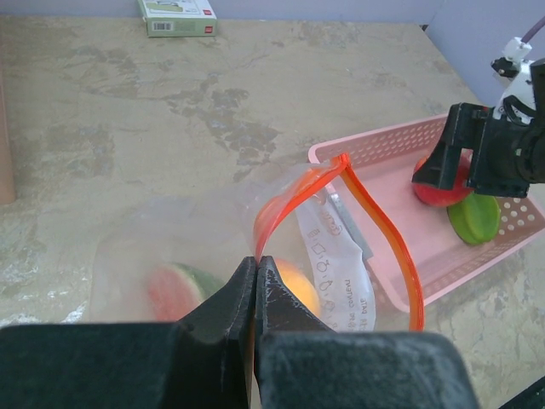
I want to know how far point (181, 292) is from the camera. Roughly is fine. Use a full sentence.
Point (181, 292) appears at a camera distance of 333 mm.
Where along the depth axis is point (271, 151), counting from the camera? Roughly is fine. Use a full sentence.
The camera's distance to point (271, 151) comes out to 476 mm.
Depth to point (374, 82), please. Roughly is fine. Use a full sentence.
The distance between the lens and point (374, 82) is 623 mm.
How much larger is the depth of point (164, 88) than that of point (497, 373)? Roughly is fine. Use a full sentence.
The camera's distance to point (164, 88) is greater than its distance to point (497, 373) by 75 mm.
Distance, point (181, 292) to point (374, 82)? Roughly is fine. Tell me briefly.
Straight-line distance, point (181, 292) to point (374, 82): 516 mm.
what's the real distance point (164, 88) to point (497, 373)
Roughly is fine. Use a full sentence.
The distance from point (164, 88) to point (497, 373) is 582 mm.
